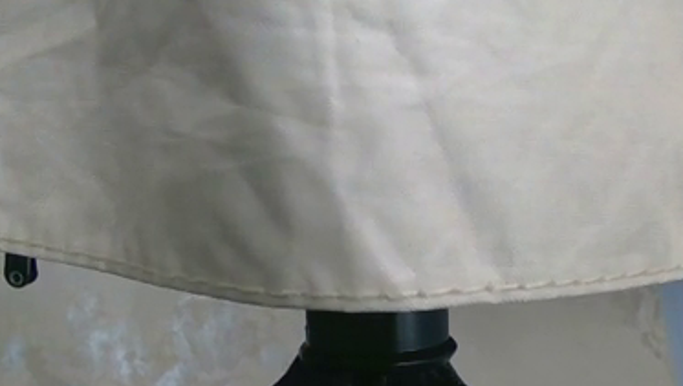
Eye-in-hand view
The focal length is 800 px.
0.21 metres — is point [337, 368] closer than that to the camera? (Y/N)
Answer: Y
From point [343, 357], how far is point [337, 368]?
Answer: approx. 0.003 metres
What's farther from the viewpoint: point [240, 315] or point [332, 149]?
Answer: point [240, 315]
Looking at this photo, would you say point [343, 357] is nearer to the camera than point [233, 343]? (Y/N)
Answer: Y
Checking: how far is point [552, 366] from my camera right now?
Answer: approx. 0.672 metres
Estimate how far point [332, 149] lies from point [240, 315] in the physical scene.
Answer: approx. 0.535 metres
